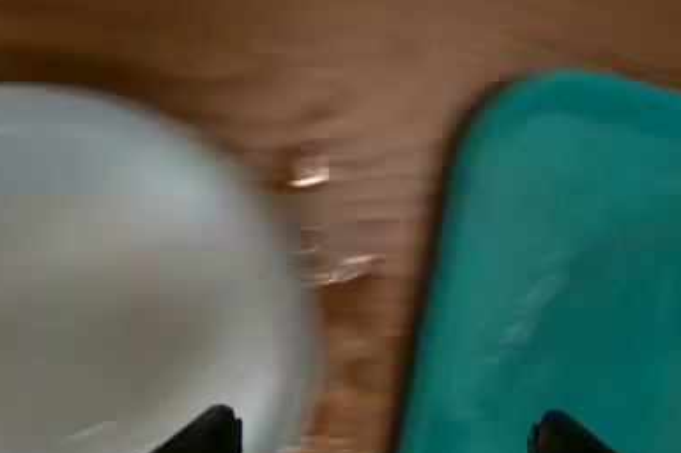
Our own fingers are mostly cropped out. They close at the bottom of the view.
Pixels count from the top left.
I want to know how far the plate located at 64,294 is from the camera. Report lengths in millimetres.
210
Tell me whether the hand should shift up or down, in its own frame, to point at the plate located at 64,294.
down
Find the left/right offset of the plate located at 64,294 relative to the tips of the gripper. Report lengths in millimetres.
left 119
